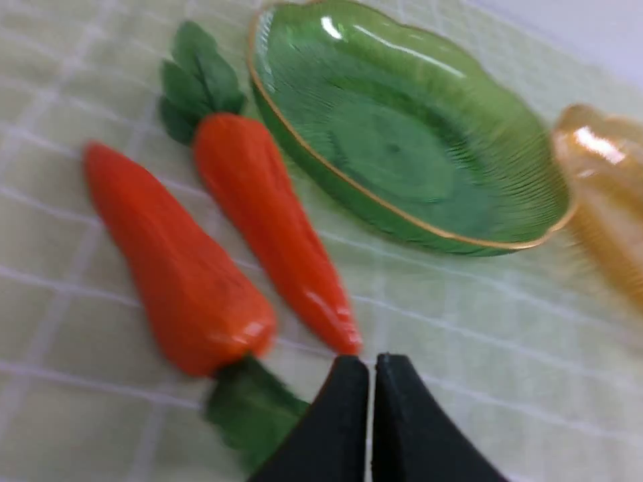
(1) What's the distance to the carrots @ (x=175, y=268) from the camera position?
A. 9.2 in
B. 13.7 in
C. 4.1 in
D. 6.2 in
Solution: A. 9.2 in
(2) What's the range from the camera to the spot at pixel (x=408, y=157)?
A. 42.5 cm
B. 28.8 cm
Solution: A. 42.5 cm
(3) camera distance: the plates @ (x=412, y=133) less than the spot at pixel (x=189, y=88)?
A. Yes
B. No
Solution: B. No
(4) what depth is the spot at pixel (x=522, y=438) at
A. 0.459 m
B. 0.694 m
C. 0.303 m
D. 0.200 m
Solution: C. 0.303 m
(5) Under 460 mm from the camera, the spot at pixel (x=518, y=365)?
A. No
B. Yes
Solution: B. Yes
